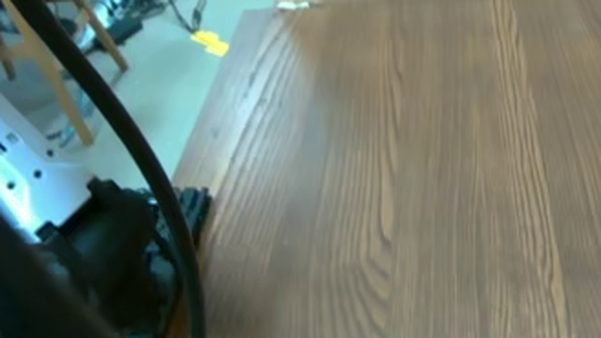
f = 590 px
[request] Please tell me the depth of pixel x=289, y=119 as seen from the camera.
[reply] 29.9in
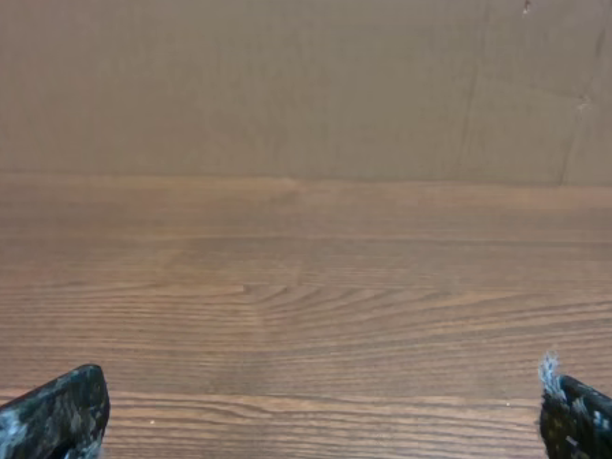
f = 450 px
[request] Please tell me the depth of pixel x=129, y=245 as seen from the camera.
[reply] 18.5in
